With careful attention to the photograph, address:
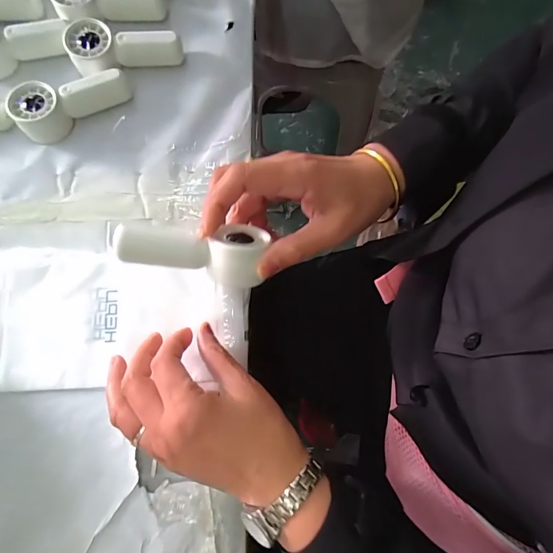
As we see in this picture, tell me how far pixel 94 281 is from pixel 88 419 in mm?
121

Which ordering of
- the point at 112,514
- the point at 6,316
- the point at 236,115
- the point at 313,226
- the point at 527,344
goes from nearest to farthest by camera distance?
the point at 527,344 → the point at 313,226 → the point at 112,514 → the point at 6,316 → the point at 236,115

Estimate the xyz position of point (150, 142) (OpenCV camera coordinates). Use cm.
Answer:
(-12.9, -13.7, 38.6)

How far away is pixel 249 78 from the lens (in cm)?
40.3

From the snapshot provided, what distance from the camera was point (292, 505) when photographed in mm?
229

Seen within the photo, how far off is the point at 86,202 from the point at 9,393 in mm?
185

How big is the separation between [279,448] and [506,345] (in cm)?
14.9

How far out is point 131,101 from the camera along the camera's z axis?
0.391 metres

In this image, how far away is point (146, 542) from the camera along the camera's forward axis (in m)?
0.293

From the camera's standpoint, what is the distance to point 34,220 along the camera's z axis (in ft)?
1.179

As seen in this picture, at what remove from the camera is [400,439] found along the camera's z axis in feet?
1.187

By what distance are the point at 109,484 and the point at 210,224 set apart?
9.08 inches

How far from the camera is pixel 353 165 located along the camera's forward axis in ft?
0.935

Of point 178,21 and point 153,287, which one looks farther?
point 178,21

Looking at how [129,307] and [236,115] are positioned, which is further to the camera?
[236,115]

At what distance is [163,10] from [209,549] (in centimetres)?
51.6

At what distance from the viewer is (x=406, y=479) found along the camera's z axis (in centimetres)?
35.8

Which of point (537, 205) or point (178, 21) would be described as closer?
point (537, 205)

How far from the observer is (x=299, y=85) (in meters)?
0.782

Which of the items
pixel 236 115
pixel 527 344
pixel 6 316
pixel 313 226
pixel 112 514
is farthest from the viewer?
pixel 236 115

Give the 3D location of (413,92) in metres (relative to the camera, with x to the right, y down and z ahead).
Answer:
(0.442, -0.594, 1.239)

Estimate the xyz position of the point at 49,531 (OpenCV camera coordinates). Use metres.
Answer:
(-0.182, 0.204, 0.294)

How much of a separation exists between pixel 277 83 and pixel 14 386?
0.730 m
